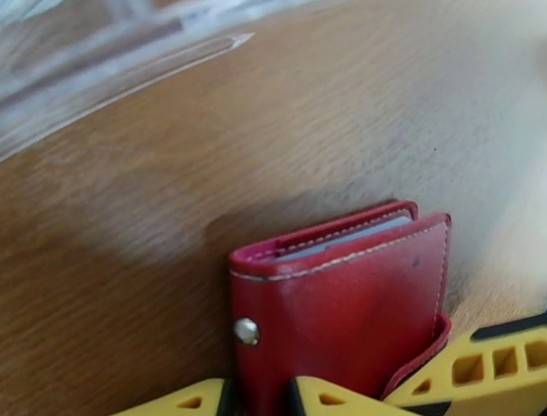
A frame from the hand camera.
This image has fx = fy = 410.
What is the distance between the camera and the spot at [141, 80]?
It's roughly 7.2cm from the lens.

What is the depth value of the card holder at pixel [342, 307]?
Approximately 9.5cm.

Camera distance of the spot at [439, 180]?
That's 14.3cm.

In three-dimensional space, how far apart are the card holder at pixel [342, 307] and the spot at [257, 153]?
Estimated: 4.1cm.

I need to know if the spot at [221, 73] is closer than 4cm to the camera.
No

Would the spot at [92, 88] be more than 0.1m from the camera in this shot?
No

